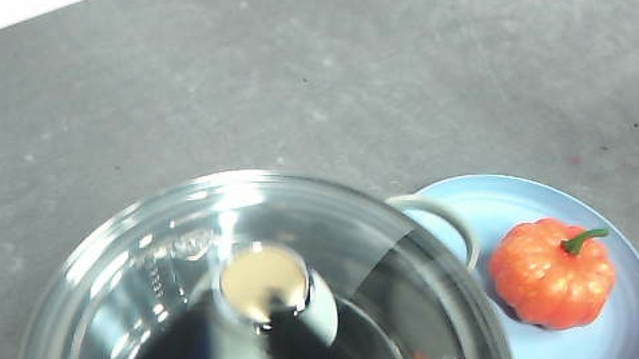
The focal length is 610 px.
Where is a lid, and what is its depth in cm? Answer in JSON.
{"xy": [174, 244], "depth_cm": 37.3}
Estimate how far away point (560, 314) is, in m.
0.422
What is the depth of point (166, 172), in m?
0.577
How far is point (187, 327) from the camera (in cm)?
10.9
